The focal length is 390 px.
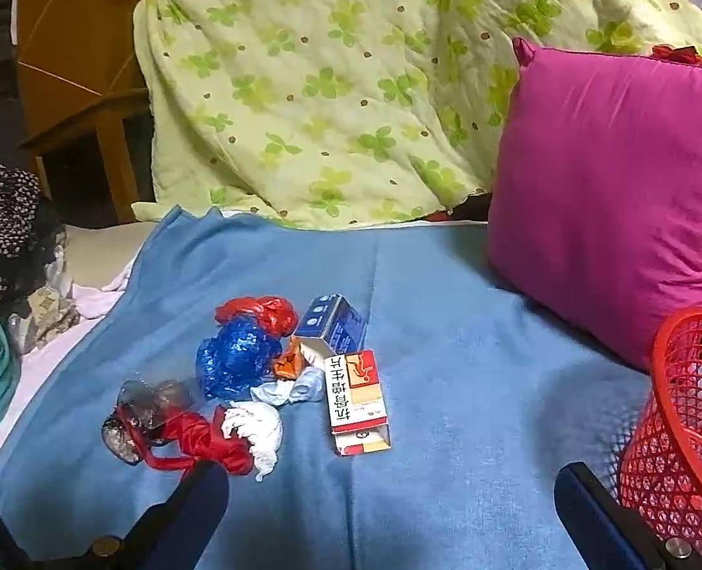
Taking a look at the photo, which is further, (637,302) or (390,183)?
(390,183)

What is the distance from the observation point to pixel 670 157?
26.8cm

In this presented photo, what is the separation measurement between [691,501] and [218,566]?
35.1 cm

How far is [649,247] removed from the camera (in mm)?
302

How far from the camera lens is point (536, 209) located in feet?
1.436

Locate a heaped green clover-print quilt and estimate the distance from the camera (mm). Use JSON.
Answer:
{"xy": [355, 63], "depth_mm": 940}

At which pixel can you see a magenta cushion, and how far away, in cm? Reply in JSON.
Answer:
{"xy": [625, 191], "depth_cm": 31.9}

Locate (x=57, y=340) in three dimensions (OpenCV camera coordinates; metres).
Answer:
(-0.597, 0.082, 0.627)

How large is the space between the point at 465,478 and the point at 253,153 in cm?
87.4

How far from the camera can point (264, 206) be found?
948 millimetres

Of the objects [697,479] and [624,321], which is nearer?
[697,479]

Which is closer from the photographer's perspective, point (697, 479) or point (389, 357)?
point (697, 479)

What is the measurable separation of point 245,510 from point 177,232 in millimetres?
606

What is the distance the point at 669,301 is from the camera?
0.298 meters

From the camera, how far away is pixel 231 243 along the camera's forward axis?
2.480ft

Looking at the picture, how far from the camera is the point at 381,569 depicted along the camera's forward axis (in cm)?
23.1

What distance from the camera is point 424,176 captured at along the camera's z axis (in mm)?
930

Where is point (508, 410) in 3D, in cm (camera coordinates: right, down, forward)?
(15.6, 12.2, 35.2)

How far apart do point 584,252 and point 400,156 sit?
25.38 inches

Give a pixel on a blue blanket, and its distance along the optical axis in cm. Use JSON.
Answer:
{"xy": [445, 535], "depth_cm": 24.9}
